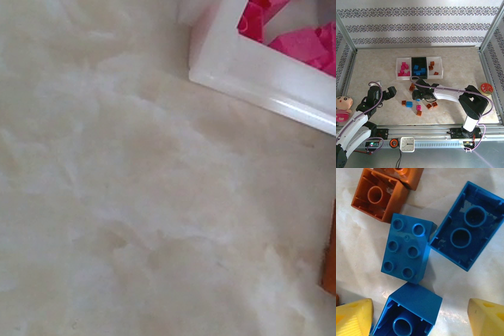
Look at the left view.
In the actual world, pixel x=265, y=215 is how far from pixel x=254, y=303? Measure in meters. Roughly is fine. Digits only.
0.05
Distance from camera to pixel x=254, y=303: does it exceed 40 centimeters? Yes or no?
No.
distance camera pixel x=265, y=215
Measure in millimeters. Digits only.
255
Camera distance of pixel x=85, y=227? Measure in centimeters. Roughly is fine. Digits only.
21
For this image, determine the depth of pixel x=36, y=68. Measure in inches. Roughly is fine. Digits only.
9
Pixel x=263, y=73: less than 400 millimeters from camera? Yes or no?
Yes.
